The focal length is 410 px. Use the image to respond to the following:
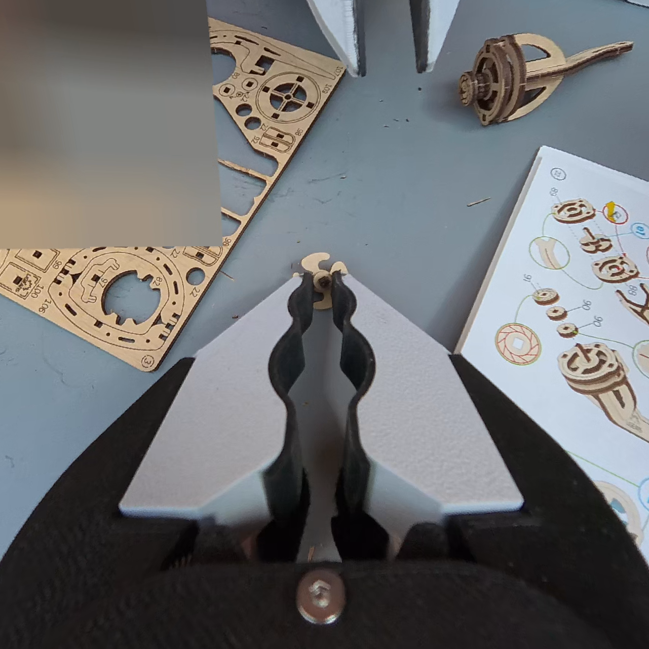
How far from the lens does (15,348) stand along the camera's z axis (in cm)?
16.3

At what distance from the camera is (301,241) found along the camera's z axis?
0.169 metres

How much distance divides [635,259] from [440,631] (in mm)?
159

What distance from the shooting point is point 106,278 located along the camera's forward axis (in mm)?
164

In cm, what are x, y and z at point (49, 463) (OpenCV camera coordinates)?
(-9.9, 4.9, 15.0)

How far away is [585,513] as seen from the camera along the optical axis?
6.4cm

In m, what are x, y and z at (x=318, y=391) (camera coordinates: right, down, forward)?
(-0.002, 0.024, 0.151)

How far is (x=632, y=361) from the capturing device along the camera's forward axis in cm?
13.5

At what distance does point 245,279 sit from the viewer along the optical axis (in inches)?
6.53

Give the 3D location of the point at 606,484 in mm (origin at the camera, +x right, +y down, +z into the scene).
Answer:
(84, 47, 123)

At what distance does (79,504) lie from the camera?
2.60 inches

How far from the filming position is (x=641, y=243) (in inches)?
6.12

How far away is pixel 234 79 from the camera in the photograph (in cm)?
19.2
